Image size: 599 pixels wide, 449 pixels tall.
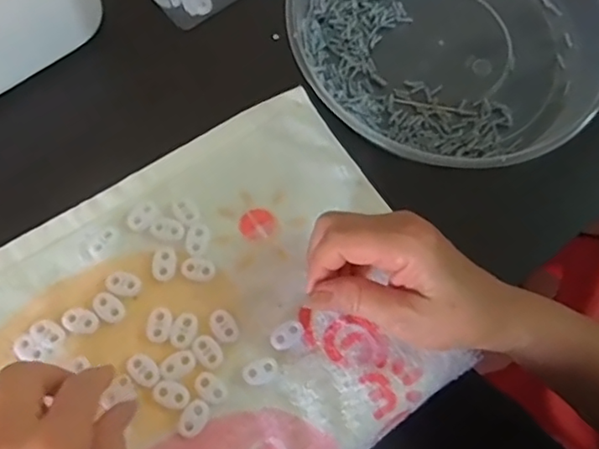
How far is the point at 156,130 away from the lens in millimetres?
514

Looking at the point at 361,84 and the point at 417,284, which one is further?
the point at 361,84

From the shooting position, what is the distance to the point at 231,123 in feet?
1.406

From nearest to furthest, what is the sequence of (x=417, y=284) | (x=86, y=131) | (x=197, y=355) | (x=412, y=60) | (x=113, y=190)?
1. (x=417, y=284)
2. (x=197, y=355)
3. (x=113, y=190)
4. (x=412, y=60)
5. (x=86, y=131)

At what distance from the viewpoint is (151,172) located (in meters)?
0.411

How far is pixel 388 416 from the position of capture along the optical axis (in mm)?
368

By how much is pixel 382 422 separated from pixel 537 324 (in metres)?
0.111

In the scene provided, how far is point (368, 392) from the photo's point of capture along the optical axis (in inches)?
14.47

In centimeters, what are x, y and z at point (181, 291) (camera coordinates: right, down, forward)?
(-7.5, 4.3, 37.9)

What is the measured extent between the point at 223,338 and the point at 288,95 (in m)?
0.181

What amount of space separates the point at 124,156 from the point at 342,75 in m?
0.210

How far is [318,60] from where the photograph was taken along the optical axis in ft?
1.441

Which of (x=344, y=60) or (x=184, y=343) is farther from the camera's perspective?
(x=344, y=60)

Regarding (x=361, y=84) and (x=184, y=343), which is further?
(x=361, y=84)

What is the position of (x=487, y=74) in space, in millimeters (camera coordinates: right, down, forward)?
(143, -114, 451)

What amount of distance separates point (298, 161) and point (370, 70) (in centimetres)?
9.6

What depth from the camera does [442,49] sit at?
17.96 inches

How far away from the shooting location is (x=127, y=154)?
52.2 cm

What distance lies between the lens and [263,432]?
0.356 meters

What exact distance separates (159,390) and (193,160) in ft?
0.513

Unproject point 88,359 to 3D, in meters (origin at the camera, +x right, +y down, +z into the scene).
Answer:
(-0.129, 0.083, 0.362)

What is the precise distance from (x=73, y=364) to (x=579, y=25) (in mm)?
437

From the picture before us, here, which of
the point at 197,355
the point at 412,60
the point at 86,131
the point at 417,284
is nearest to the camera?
the point at 417,284
